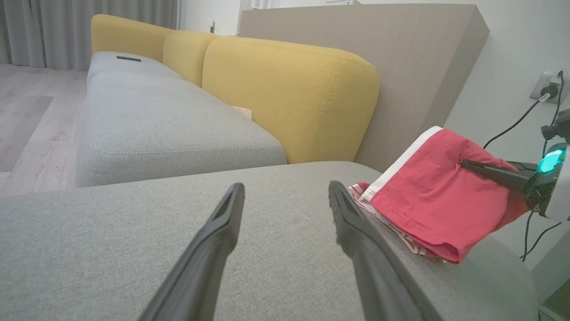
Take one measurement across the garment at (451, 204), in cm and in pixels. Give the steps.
Physical size ≈ 15.8 cm
Edges: (408, 148), (479, 240)
Apparent size = √((479 - 408)² + (240 - 148)²) = 116 px
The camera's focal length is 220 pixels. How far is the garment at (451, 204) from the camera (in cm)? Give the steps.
Depth = focal length · physical size / apparent size = 220 · 15.8 / 116 = 30.0 cm
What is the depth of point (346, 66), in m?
0.68
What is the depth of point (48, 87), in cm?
175.1
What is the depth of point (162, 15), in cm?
283.5
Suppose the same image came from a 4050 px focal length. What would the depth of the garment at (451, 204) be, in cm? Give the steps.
Depth = focal length · physical size / apparent size = 4050 · 15.8 / 116 = 551.6 cm
